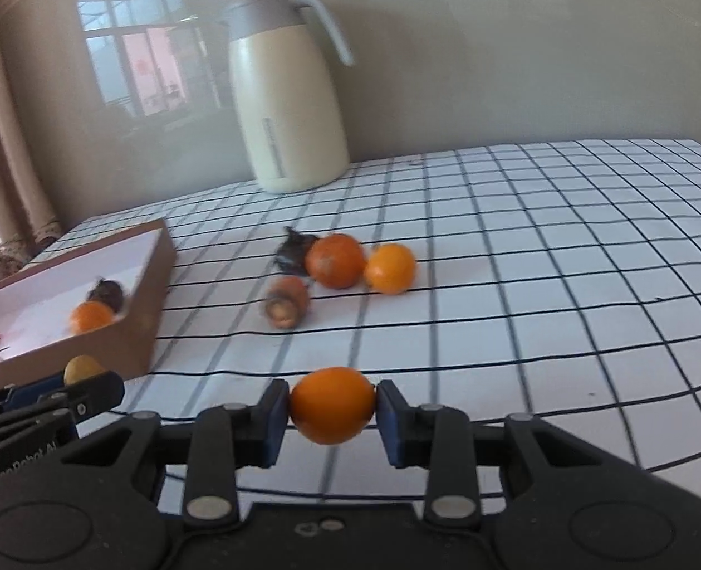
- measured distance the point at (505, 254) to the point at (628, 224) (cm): 13
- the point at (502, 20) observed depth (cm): 47
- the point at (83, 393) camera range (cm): 16
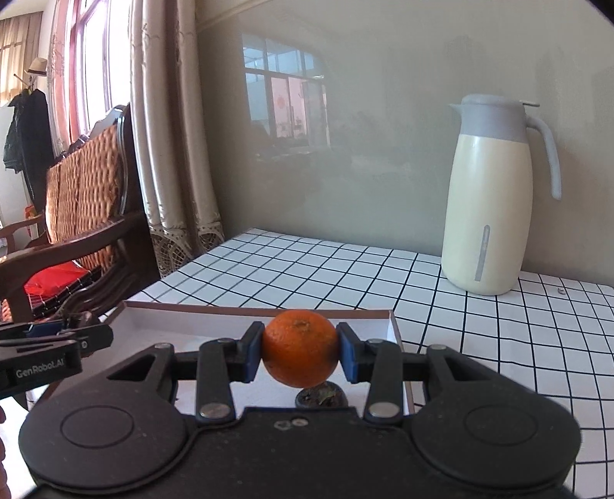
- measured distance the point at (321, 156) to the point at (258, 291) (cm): 29
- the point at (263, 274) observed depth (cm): 46
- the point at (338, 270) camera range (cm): 46
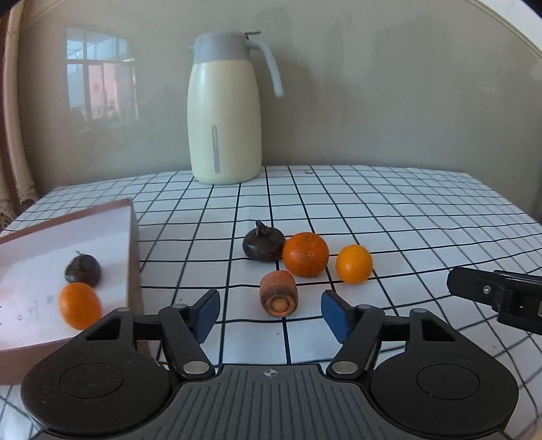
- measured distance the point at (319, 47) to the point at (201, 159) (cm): 33
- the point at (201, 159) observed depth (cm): 41
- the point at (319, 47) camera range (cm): 41
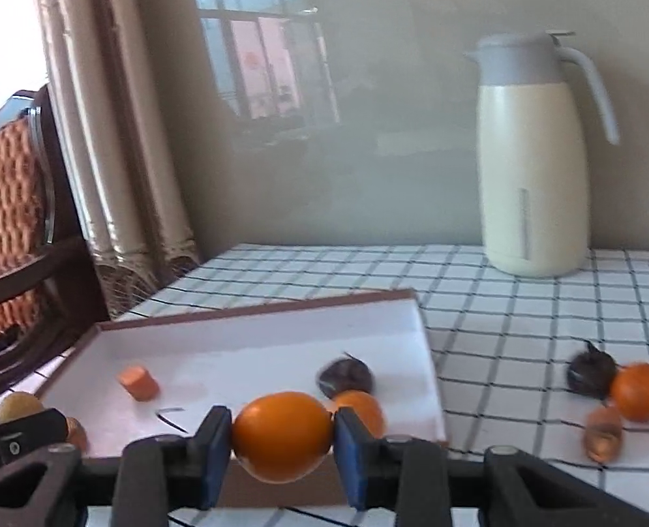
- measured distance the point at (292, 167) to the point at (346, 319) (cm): 37
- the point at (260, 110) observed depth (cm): 75
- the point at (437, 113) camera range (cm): 63
